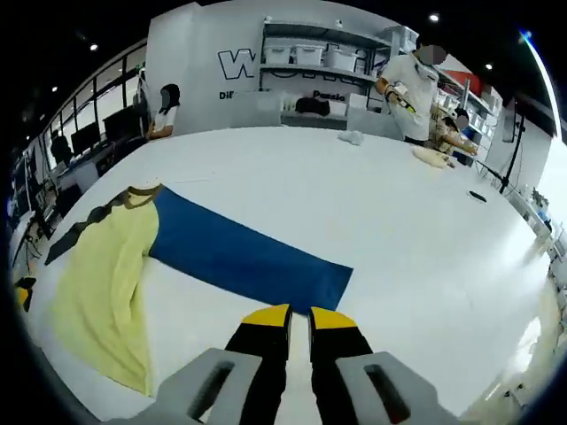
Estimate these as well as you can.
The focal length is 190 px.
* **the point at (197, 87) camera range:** 4.9 ft.
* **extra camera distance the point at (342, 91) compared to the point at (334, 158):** 3.9 ft.
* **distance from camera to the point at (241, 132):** 2.4 ft.
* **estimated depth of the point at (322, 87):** 5.6 ft.
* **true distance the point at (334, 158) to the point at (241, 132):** 1.5 ft.
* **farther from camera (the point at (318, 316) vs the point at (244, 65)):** The point at (244, 65).
